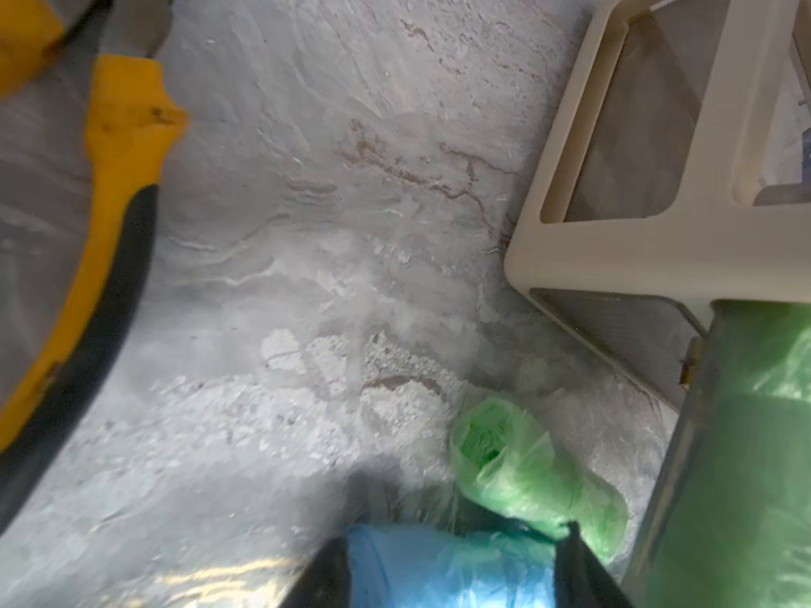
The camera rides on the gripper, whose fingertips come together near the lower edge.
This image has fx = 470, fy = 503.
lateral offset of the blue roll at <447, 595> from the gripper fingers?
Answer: Left 4 millimetres
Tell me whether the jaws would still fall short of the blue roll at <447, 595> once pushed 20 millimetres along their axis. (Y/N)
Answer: Y
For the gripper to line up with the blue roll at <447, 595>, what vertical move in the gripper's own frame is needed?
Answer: Down 67 millimetres
